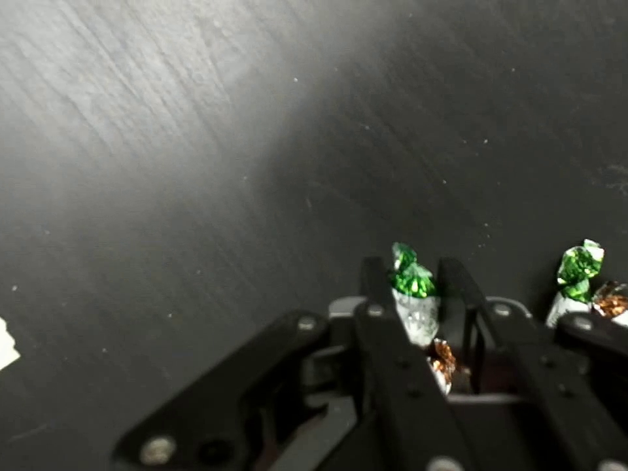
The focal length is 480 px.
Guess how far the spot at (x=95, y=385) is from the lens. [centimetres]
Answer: About 24.3 cm from the camera.
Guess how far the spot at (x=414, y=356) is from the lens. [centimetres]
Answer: About 9.9 cm from the camera.
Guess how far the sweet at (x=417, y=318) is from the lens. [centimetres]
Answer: About 16.4 cm from the camera.
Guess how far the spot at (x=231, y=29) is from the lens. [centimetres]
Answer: About 18.3 cm from the camera.
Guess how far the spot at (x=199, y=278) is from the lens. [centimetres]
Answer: About 21.9 cm from the camera.
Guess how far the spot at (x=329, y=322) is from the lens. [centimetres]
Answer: About 12.9 cm from the camera.
